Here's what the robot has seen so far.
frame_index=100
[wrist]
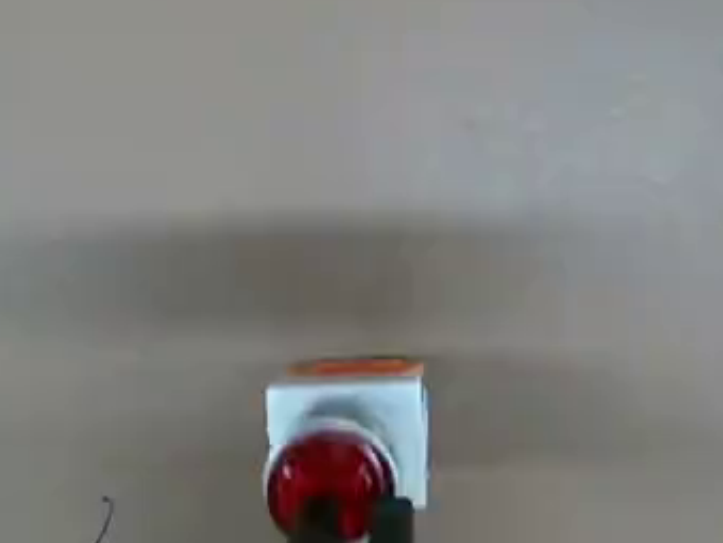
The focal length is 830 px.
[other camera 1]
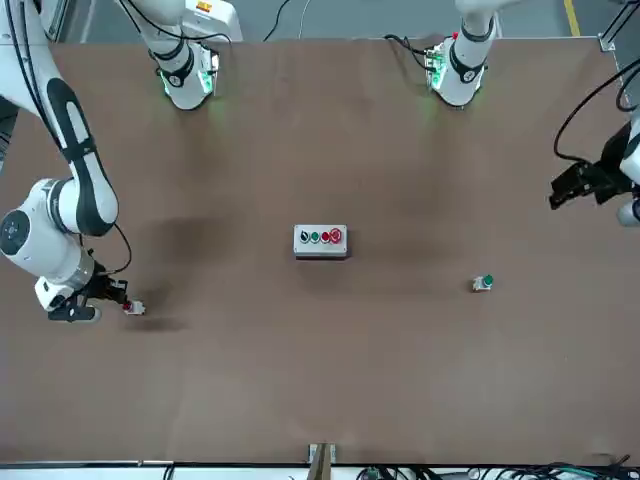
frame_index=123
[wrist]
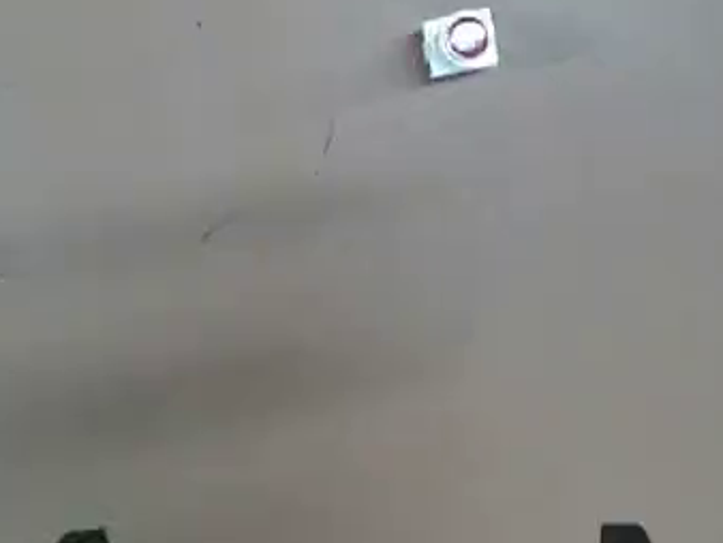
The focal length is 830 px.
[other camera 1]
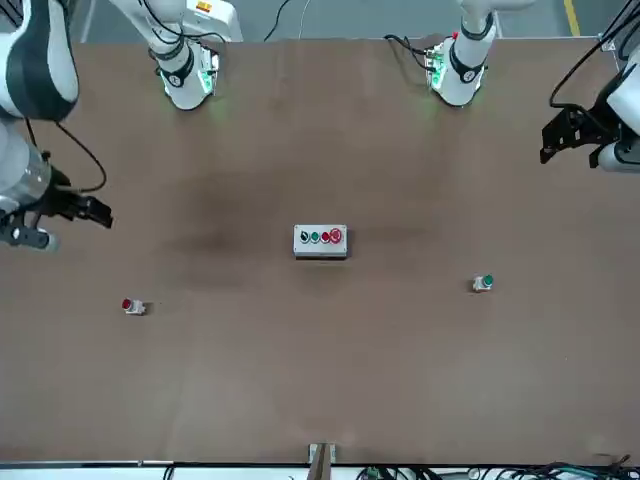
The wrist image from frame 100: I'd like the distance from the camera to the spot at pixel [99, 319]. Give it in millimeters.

Roughly 252 mm

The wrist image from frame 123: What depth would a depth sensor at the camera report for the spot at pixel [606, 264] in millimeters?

Roughly 514 mm

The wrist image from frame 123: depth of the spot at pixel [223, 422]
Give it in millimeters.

Roughly 537 mm

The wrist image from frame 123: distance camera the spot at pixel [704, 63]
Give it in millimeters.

Roughly 488 mm

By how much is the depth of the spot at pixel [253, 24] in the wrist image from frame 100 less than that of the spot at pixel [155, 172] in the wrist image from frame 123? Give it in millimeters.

266 mm

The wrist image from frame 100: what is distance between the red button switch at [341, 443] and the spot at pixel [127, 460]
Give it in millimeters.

Roughly 110 mm

